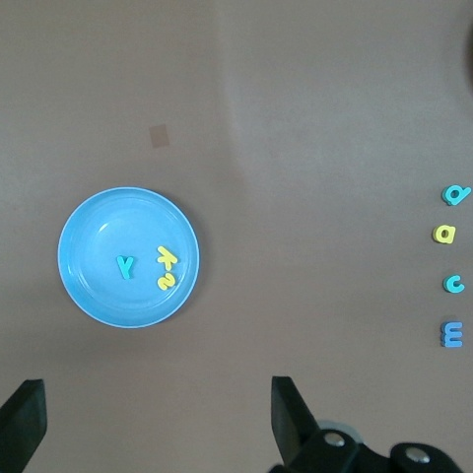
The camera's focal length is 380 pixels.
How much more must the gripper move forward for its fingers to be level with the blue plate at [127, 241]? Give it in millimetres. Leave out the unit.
386

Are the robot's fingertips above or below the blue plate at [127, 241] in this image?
below

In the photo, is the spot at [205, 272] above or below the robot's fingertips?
above

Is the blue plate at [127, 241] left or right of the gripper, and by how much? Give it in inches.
left: 2.8

